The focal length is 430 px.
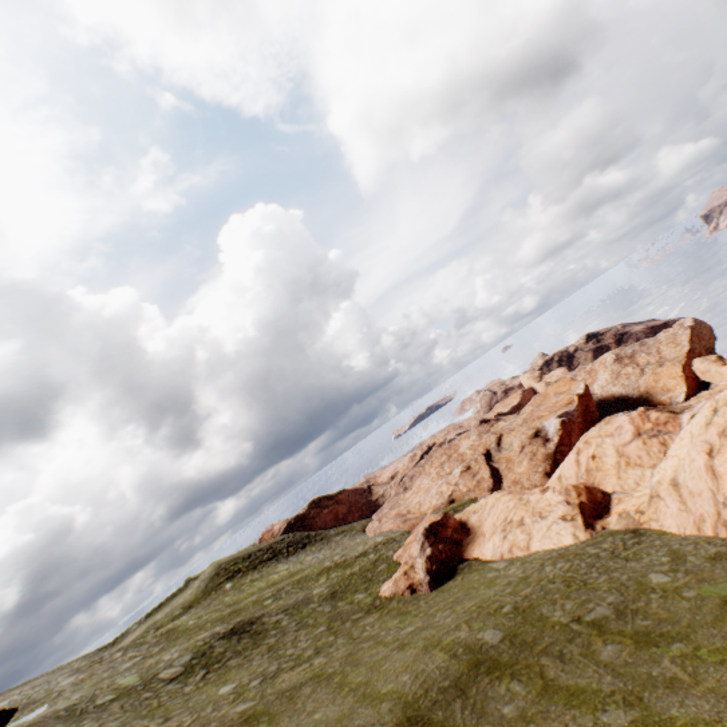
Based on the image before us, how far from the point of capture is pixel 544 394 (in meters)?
67.6

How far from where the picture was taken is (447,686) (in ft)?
49.4

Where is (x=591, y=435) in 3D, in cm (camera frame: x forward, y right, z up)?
(3509, 1906, -602)

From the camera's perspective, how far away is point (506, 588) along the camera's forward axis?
21.7 meters

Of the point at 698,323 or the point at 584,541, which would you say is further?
the point at 698,323

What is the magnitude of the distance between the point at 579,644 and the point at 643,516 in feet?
39.4

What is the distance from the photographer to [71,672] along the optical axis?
38149 millimetres

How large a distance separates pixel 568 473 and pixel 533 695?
2466 centimetres

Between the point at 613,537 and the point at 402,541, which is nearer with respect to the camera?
the point at 613,537

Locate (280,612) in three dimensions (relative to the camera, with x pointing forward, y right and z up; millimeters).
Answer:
(33401, -6082, -18607)

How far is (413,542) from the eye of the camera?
38830mm

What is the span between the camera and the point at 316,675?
21213mm

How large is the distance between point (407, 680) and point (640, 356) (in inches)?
2900

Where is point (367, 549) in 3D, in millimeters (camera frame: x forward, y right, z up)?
(46902, 604, -19866)

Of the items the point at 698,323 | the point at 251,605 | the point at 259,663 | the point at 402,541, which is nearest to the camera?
the point at 259,663

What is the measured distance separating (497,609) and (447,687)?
5.08 metres

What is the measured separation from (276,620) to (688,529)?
26.9 meters

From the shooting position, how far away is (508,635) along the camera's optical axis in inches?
657

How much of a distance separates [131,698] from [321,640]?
1023 centimetres

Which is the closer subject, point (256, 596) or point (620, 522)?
point (620, 522)

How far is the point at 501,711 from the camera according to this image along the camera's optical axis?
42.9 feet

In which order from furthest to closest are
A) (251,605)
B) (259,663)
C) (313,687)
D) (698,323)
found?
(698,323) → (251,605) → (259,663) → (313,687)

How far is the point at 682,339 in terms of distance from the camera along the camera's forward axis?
65.2 m
